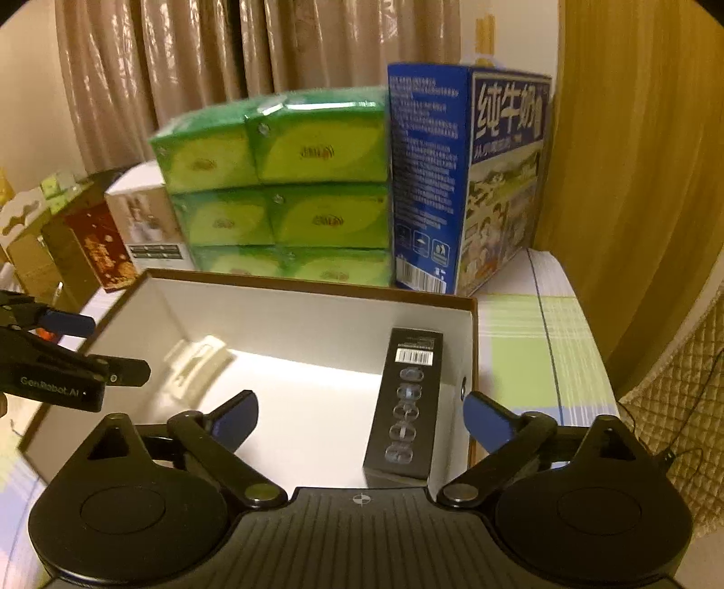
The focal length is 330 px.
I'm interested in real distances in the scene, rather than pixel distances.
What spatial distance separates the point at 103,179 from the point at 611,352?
1.82 metres

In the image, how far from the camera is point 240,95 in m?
0.96

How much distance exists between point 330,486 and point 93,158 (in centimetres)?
179.2

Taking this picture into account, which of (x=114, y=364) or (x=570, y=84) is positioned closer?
(x=114, y=364)

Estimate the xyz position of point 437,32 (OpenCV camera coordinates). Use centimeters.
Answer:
(21.0, -75.1, 67.4)

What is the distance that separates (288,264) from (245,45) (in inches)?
38.59

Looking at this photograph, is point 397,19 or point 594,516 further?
point 397,19

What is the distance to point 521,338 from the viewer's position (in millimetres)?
341

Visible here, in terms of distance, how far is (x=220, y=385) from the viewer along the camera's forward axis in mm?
321

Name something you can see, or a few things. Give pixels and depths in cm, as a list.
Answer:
- slim black product box [407, 403]: 21.5 cm
- blue milk carton [462, 181]: 26.5 cm
- checked cloth [534, 349]: 32.9 cm

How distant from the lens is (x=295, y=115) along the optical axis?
250 millimetres

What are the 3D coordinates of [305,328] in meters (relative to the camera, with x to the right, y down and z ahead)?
(-0.049, 0.018, 0.296)

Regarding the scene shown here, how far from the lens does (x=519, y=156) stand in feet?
1.04

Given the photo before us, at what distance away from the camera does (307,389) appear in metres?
0.31

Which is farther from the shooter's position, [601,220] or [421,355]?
[601,220]

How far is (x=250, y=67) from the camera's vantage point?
2.849 ft

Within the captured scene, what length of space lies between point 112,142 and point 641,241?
1.87 meters

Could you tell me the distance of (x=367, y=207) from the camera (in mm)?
311
